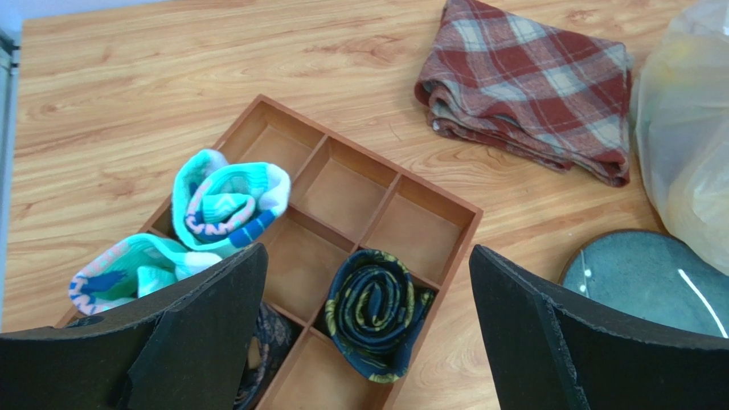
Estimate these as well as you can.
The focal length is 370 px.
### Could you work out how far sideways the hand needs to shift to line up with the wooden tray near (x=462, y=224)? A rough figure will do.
right by 0.09 metres

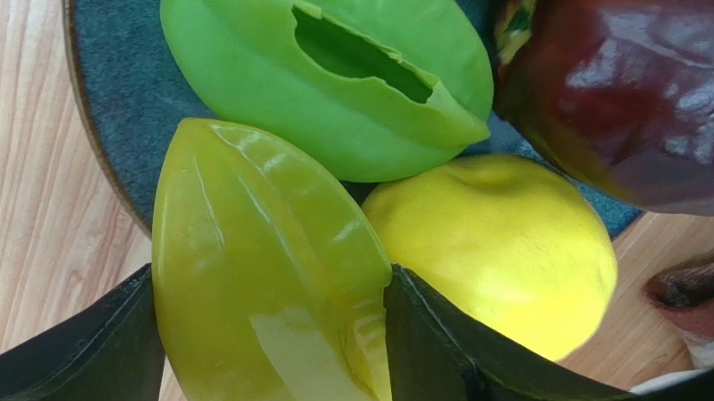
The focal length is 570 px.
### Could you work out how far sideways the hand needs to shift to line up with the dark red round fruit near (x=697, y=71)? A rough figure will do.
right by 0.10 metres

